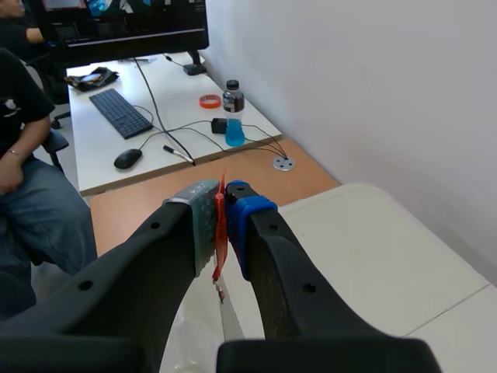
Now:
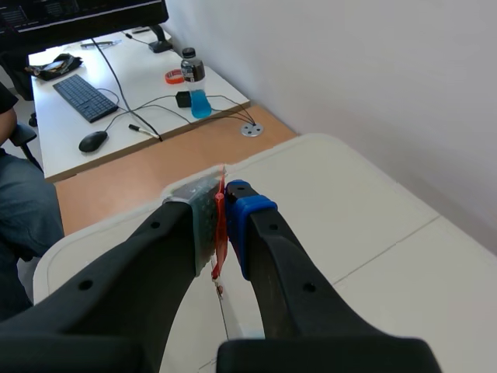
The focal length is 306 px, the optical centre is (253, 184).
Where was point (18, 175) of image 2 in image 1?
[46, 181]
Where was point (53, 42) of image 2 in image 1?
[98, 58]
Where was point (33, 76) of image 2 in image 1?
[70, 85]
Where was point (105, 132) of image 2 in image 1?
[139, 150]
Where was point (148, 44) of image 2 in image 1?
[183, 66]
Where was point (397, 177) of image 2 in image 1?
[433, 231]
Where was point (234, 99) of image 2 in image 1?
[267, 130]
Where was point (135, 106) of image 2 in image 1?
[170, 128]
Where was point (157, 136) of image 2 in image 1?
[191, 160]
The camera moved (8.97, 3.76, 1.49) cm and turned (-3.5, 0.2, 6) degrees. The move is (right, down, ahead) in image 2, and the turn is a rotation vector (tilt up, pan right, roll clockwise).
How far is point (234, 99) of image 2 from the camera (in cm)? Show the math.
Same point in image 1: (267, 130)
Lens distortion: small
Corrected for the turn = (267, 130) rotated by (3.5, -0.2, -6) degrees = (259, 109)
Disparity in x = 259 - 234 = 25 px
Pixels from centre = 259 - 253 = 6 px
Depth = (focal length * move right - pixels from centre * move ahead) / disparity = (306 * 8.97 - 6 * 1.49) / 25 = (2744.82 - 8.94) / 25 = 2735.88 / 25 = 109.4 cm
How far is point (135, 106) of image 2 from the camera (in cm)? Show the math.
Same point in image 1: (170, 128)
Lens distortion: small
Corrected for the turn = (170, 128) rotated by (3.5, -0.2, -6) degrees = (161, 118)
Disparity in x = 161 - 135 = 26 px
Pixels from centre = 161 - 253 = -92 px
Depth = (focal length * move right - pixels from centre * move ahead) / disparity = (306 * 8.97 - (-92) * 1.49) / 26 = (2744.82 - (-137.08)) / 26 = 2881.9 / 26 = 110.8 cm
